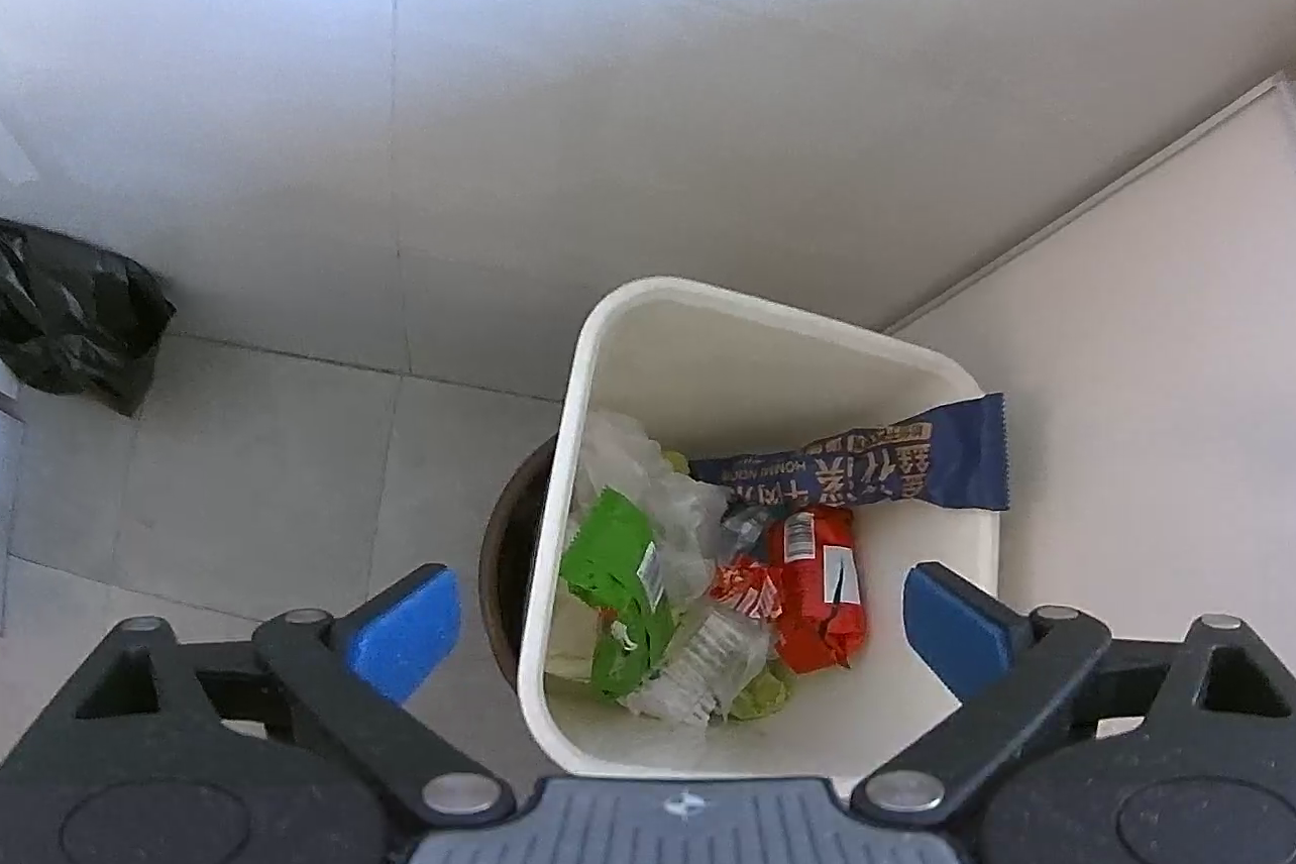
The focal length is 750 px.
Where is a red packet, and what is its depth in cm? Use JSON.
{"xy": [814, 543], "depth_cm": 38.2}
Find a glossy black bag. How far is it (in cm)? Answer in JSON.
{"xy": [73, 316], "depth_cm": 40.7}
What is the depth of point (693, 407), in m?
0.373
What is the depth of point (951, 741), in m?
0.068
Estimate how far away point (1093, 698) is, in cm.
7.6
